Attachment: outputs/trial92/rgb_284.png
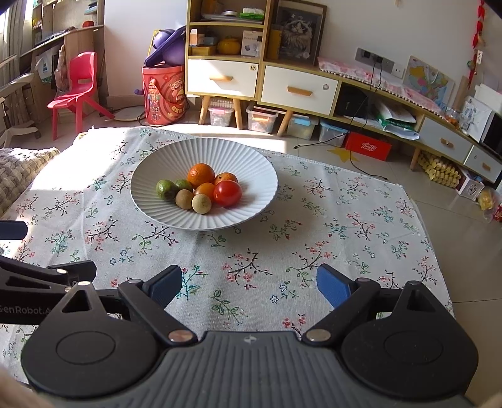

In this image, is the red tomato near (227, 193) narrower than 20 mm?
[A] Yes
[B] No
[B]
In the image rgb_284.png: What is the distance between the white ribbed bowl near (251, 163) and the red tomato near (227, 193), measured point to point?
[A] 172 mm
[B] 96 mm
[B]
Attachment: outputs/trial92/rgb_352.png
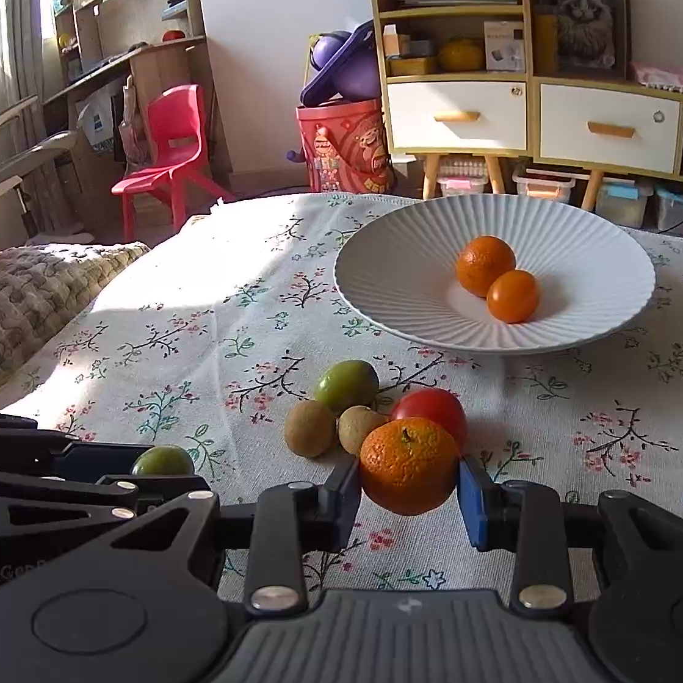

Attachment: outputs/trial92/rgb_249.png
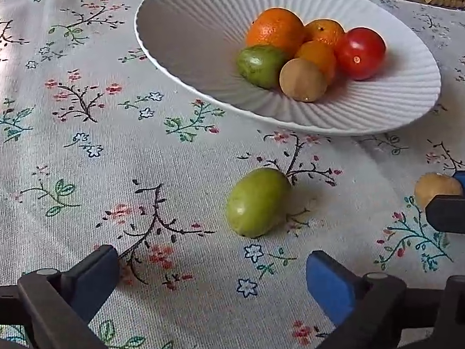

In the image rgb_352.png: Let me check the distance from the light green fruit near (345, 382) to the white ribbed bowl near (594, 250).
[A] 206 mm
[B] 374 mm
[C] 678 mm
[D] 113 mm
[A]
